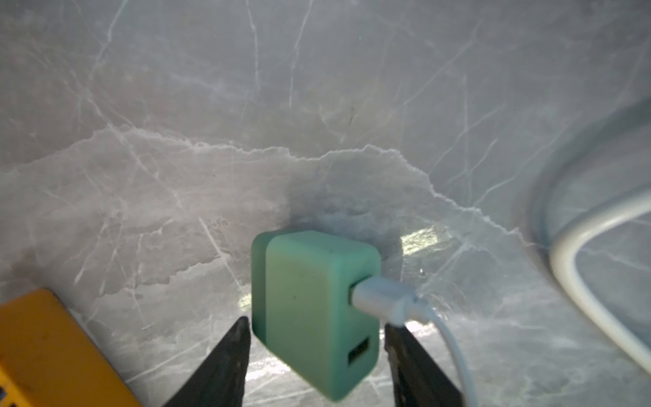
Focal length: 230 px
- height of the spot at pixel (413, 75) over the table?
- 0.0 cm
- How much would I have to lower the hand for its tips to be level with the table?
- 1.9 cm
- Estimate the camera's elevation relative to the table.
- 10.9 cm
